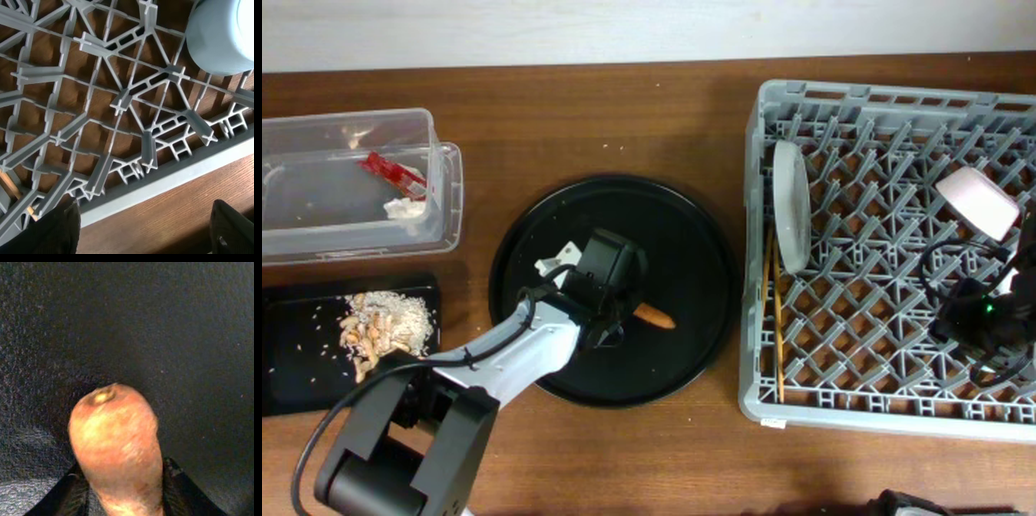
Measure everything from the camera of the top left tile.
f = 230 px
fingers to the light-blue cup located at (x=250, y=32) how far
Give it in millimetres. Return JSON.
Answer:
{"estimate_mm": 122}
